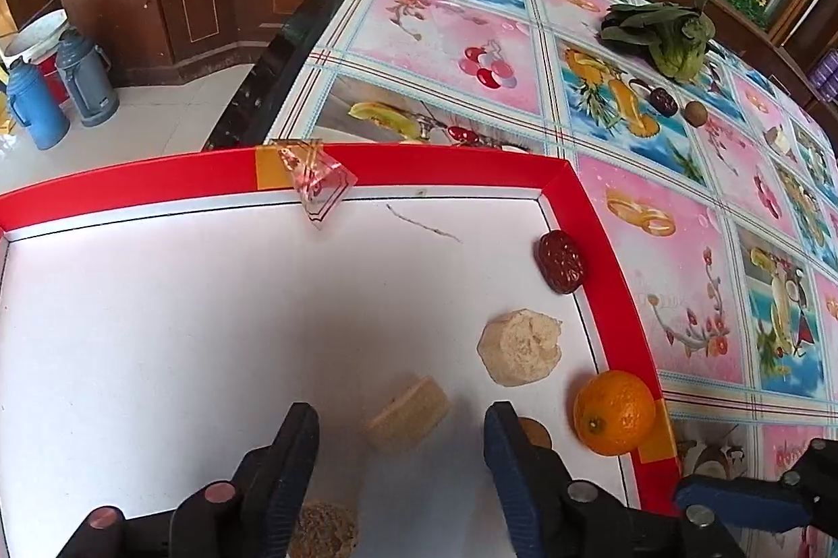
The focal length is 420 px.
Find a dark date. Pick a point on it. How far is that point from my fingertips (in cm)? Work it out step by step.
Where the fingertips would meet: pixel (400, 413), depth: about 13.1 cm
Dark date: pixel (557, 256), depth: about 16.6 cm
Forward = object depth - fingertip depth = 16.6 - 13.1 = 3.5 cm
Right of the fingertips: about 6.6 cm
Down from the fingertips: about -5.5 cm
Distance = sqrt(forward^2 + right^2 + down^2) = sqrt(3.5^2 + 6.6^2 + (-5.5)^2) = 9.3 cm
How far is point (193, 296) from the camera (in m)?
0.136
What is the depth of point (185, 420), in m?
0.121
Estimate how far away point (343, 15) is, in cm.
22.2
